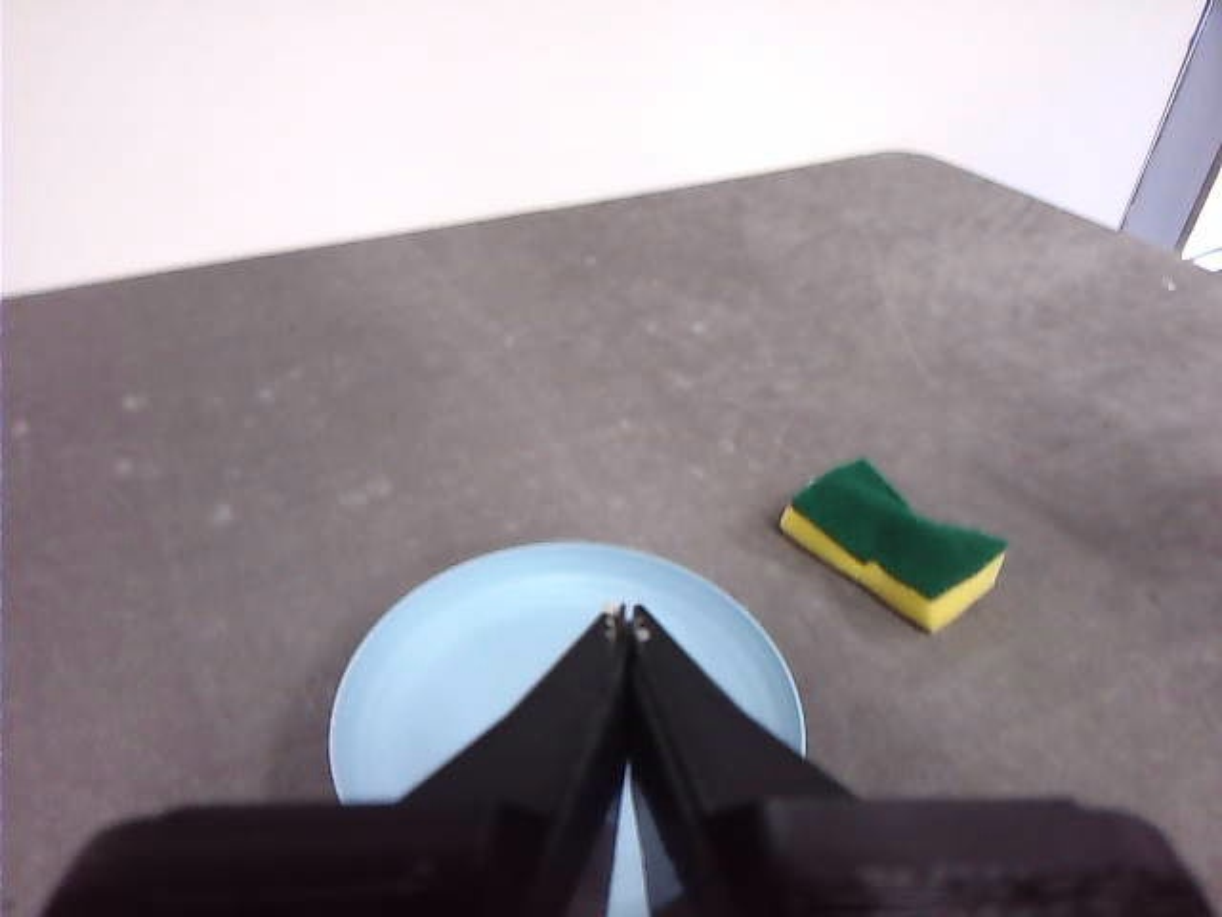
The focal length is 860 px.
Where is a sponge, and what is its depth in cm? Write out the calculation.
Position in the image: (927, 568)
Edges: (802, 490), (980, 595)
Size in the image = sqrt((980 - 802)**2 + (595 - 490)**2) = 207 px
Actual size ~ 10.8 cm
Distance from the camera = focal length * actual size / size in the image = 860 * 10.8 / 207 = 44.9 cm
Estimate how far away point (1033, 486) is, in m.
0.573
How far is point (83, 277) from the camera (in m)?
0.696
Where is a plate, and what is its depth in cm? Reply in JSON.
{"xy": [464, 644], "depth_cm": 42.4}
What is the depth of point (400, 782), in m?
0.367
